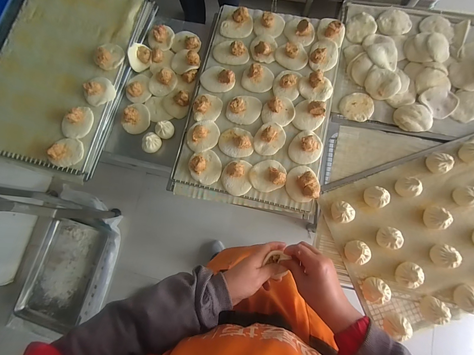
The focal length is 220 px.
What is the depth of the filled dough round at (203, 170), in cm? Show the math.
Opposite edges: (206, 150), (206, 185)
Real size: about 9.7 cm
Apparent size = 185 - 150 = 35 px
Depth = focal length * real size / apparent size = 220 * 9.7 / 35 = 61.0 cm
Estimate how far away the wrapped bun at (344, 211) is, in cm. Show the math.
Opposite edges: (330, 211), (355, 211)
Real size: about 6.3 cm
Apparent size = 355 - 330 = 25 px
Depth = focal length * real size / apparent size = 220 * 6.3 / 25 = 55.4 cm
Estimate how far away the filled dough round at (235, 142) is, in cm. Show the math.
Opposite edges: (218, 142), (252, 142)
Real size: about 9.5 cm
Apparent size = 252 - 218 = 34 px
Depth = focal length * real size / apparent size = 220 * 9.5 / 34 = 61.5 cm
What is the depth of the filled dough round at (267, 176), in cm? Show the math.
Opposite edges: (248, 175), (286, 175)
Real size: about 10.0 cm
Apparent size = 286 - 248 = 38 px
Depth = focal length * real size / apparent size = 220 * 10.0 / 38 = 57.9 cm
